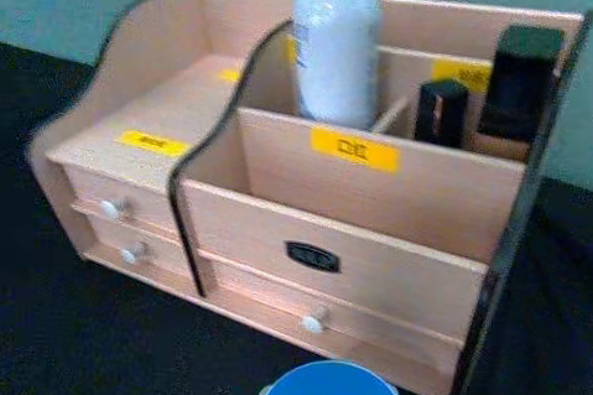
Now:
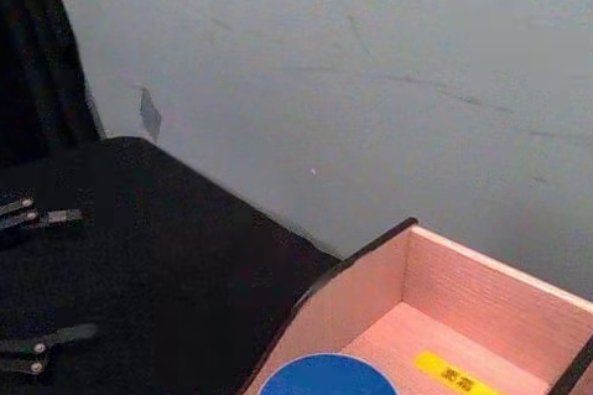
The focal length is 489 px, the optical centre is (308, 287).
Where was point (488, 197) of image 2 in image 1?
out of view
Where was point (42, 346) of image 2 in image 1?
out of view
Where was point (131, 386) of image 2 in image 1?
[16, 183]
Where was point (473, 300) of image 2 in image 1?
[250, 23]
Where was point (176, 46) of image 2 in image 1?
out of view
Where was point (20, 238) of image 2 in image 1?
out of view
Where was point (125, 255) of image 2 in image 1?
out of view
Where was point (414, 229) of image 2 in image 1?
out of view
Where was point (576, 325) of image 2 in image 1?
hidden
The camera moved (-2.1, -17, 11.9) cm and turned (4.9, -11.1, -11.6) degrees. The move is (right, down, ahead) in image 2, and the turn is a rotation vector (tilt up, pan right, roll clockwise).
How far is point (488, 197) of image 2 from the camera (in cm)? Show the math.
Match in image 1: out of view, so can't triangulate
Depth by eye ≈ 31.9 cm
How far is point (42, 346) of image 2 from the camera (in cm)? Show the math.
Match in image 1: out of view, so can't triangulate
Depth by eye ≈ 23.9 cm
